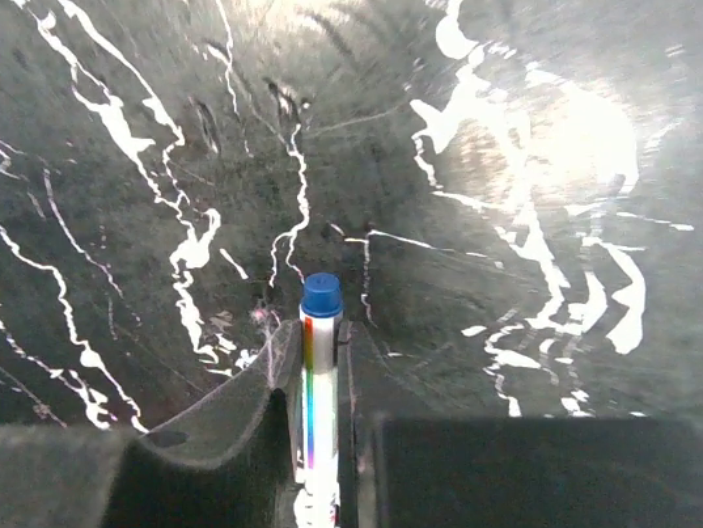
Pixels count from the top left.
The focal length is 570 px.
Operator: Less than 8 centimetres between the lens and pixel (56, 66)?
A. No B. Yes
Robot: A. No
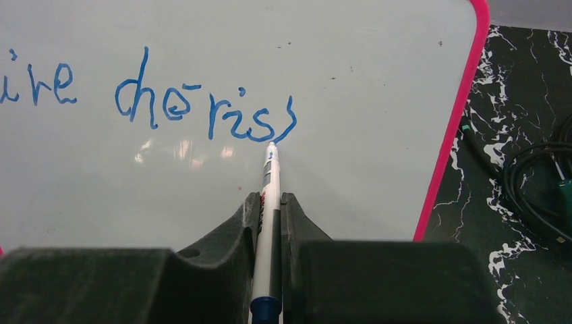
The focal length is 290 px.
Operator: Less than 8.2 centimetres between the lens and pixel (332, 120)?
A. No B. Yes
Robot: A. No
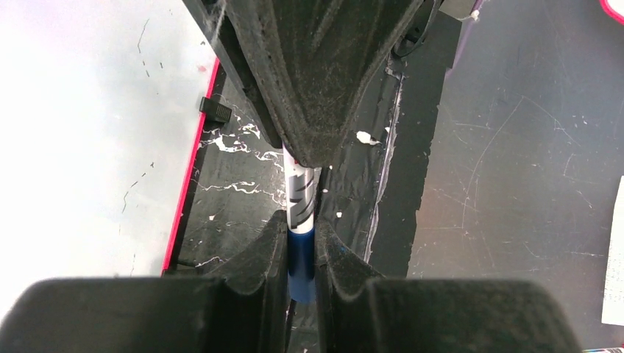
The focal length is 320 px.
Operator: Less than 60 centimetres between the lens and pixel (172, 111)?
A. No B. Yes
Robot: B. Yes
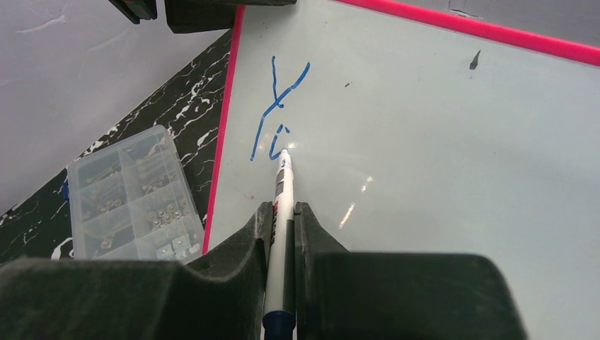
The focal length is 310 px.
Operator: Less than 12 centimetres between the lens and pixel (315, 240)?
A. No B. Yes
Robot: B. Yes
